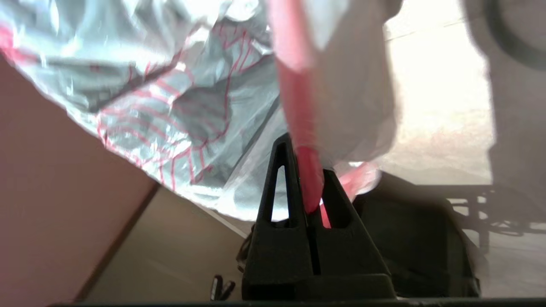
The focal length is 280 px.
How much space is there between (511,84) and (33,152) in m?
0.90

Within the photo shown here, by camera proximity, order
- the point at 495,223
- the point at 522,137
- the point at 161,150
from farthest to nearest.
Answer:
the point at 495,223 > the point at 522,137 > the point at 161,150

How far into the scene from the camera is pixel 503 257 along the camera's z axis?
0.66 m

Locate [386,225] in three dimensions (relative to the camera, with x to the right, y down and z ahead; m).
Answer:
(0.222, 0.140, 0.535)

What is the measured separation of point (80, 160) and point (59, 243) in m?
0.20

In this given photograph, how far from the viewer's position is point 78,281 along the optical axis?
668 millimetres

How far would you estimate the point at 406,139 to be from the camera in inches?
19.80

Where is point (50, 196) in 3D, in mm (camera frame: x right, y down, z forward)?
(-515, 98, 626)

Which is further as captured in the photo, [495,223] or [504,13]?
[495,223]

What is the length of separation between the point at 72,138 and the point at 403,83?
2.432 ft

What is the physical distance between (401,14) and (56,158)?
2.499 ft

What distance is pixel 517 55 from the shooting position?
337mm

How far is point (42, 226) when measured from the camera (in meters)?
0.61

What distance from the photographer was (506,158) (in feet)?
1.49

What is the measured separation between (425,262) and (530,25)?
1.208 feet

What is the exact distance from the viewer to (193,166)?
0.840 feet

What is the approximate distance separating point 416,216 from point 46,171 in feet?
2.71

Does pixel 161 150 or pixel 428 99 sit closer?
pixel 161 150

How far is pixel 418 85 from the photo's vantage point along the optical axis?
41.8cm

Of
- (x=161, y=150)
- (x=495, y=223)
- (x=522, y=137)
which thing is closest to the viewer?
(x=161, y=150)

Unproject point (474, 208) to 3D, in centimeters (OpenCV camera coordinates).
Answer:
(42.4, 11.5, 57.1)

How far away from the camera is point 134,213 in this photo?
77.7 cm

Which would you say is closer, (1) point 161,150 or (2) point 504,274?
(1) point 161,150
